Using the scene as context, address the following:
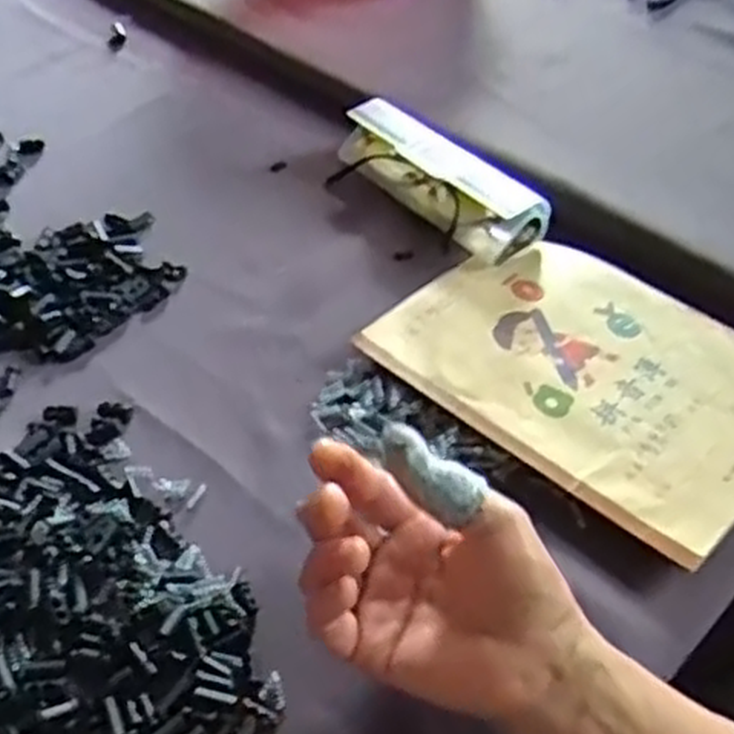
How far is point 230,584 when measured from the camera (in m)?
0.418

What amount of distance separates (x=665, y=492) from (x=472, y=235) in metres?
0.204

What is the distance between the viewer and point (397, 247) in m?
0.573

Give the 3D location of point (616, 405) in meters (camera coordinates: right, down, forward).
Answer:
(0.128, 0.020, 0.479)

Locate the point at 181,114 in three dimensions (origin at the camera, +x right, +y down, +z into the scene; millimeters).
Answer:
(-138, -188, 683)

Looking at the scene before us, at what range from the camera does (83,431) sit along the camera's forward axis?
1.570ft

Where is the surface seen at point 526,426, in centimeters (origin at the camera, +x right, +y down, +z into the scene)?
(8.0, 3.0, 46.6)

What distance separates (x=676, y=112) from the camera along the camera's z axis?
61.0 centimetres

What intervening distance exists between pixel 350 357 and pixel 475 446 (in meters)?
0.092

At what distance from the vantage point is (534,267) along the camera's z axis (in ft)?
1.790

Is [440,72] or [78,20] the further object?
[78,20]

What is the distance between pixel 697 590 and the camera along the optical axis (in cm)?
40.8

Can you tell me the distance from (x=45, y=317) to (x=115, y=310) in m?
0.041

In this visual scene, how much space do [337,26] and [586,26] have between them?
0.627 feet

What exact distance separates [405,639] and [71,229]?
363mm

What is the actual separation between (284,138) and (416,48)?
0.132 m

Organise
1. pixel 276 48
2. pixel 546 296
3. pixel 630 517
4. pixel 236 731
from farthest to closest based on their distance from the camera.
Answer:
pixel 276 48 > pixel 546 296 > pixel 630 517 > pixel 236 731

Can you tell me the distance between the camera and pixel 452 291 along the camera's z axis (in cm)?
53.5

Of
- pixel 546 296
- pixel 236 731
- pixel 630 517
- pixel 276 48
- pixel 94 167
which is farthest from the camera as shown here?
pixel 276 48

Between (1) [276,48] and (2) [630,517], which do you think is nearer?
(2) [630,517]

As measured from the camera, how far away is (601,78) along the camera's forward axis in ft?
2.146

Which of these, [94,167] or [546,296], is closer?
[546,296]

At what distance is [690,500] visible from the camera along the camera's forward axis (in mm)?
436
